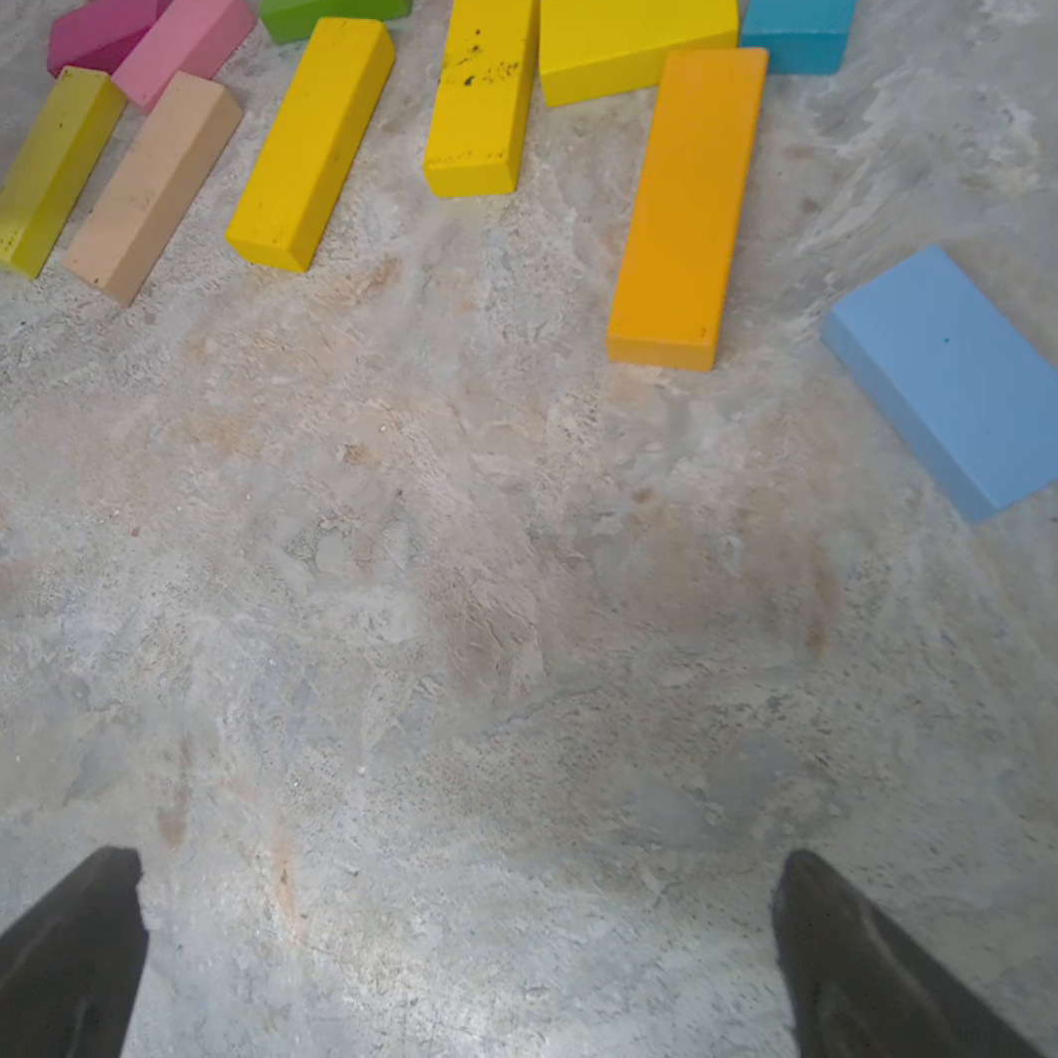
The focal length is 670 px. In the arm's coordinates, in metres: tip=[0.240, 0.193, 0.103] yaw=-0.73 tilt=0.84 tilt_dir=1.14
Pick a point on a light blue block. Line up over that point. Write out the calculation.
Light blue block: pixel (965, 381)
Going straight down, the gripper lands at: (563, 811)
Gap right in the picture: about 0.104 m
Gap up in the picture: about 0.093 m
Picture right, in the arm's axes = (cos(yaw), sin(yaw)) = (cos(-0.73), sin(-0.73)) = (0.745, -0.667)
Picture up, in the arm's axes = (-sin(yaw), cos(yaw)) = (0.667, 0.745)
Move = gap right * picture right + gap up * picture up = 0.104 * (0.745, -0.667) + 0.093 * (0.667, 0.745) = (0.140, 0.000) m
Goal = tip + move = (0.240, 0.193) + (0.140, 0.000) = (0.380, 0.193) m
Length of the move = sqrt(0.140^2 + 0.000^2) = 0.140 m
Lined up already (within 0.02 m)? 0.140 >= 0.02, so no
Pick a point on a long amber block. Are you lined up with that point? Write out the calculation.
Long amber block: pixel (685, 206)
Going straight down, the gripper lands at: (563, 811)
Gap right in the picture: about 0.047 m
Gap up in the picture: about 0.153 m
Picture right, in the arm's axes = (cos(yaw), sin(yaw)) = (cos(-0.73), sin(-0.73)) = (0.745, -0.667)
Picture up, in the arm's axes = (-sin(yaw), cos(yaw)) = (0.667, 0.745)
Move = gap right * picture right + gap up * picture up = 0.047 * (0.745, -0.667) + 0.153 * (0.667, 0.745) = (0.137, 0.083) m
Goal = tip + move = (0.240, 0.193) + (0.137, 0.083) = (0.377, 0.276) m
Length of the move = sqrt(0.137^2 + 0.083^2) = 0.160 m
Lined up (within 0.02 m)? 0.160 >= 0.02, so no
